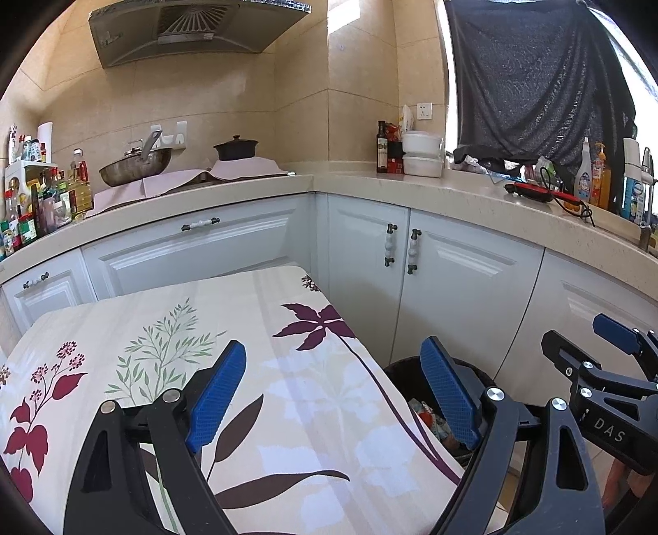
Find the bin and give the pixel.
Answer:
(415,371)

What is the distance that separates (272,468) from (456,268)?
534 millimetres

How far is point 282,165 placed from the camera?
3.978ft

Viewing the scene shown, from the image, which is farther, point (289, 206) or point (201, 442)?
point (289, 206)

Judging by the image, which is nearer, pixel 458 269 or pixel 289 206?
pixel 458 269

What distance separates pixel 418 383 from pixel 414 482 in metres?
0.407

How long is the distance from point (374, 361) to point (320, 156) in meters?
0.905

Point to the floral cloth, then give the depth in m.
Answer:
(165, 354), 0.282 m

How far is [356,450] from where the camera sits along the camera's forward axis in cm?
18.4

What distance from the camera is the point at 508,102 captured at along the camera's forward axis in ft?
2.218

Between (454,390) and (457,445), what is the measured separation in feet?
1.715

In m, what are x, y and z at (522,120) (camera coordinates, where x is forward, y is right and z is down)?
(0.668, 0.783, -0.643)

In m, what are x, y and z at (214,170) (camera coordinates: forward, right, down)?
(0.777, -0.422, -0.380)

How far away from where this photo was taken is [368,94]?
36.01 inches

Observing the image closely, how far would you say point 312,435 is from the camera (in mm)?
200

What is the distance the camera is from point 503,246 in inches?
16.73

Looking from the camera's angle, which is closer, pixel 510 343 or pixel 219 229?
pixel 510 343

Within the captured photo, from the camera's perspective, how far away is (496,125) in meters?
0.765

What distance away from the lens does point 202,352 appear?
11.62 inches
